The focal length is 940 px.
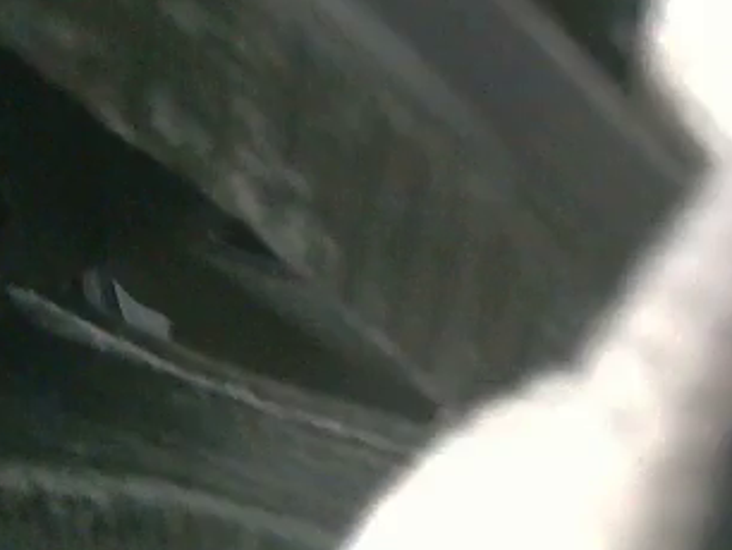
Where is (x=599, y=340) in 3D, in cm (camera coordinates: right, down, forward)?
(0.8, 0.2, 3.3)

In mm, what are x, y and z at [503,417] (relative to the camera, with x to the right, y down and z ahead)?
(5, 5, 36)

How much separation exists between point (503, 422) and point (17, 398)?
34mm

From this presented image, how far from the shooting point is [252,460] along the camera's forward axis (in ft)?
0.16

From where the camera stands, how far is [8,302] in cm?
6.7

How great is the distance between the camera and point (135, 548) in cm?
5.1

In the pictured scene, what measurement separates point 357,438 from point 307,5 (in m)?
0.03

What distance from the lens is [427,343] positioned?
1.39 inches

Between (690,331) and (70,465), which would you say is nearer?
(690,331)

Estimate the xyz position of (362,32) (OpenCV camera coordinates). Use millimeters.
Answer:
(0, -8, 32)

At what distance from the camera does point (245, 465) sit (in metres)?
0.05

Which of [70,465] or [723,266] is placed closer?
[723,266]

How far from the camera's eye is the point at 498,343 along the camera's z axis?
0.03 metres

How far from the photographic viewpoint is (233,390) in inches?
2.17

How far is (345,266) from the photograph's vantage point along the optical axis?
35 mm

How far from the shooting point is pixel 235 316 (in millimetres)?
66

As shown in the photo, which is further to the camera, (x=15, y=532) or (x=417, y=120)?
(x=15, y=532)
